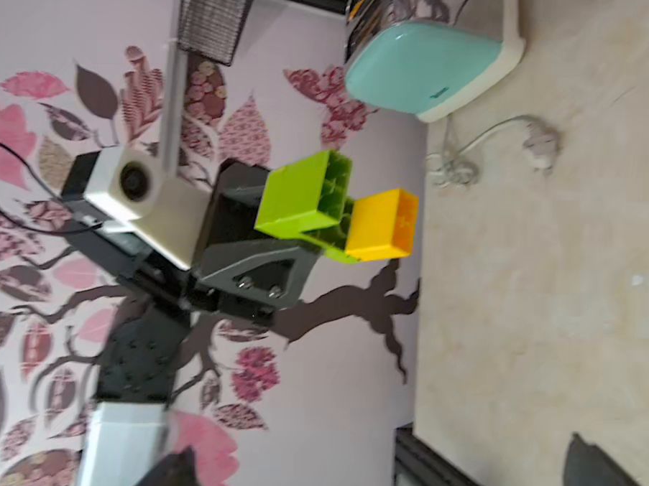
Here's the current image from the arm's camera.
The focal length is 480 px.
The camera depth at the yellow brick at <383, 227> is 25 cm.
From the lens, the spot at <445, 174> is about 72 cm away.
The yellow brick at <383, 227> and the spot at <355, 369> sit about 68 cm from each other.
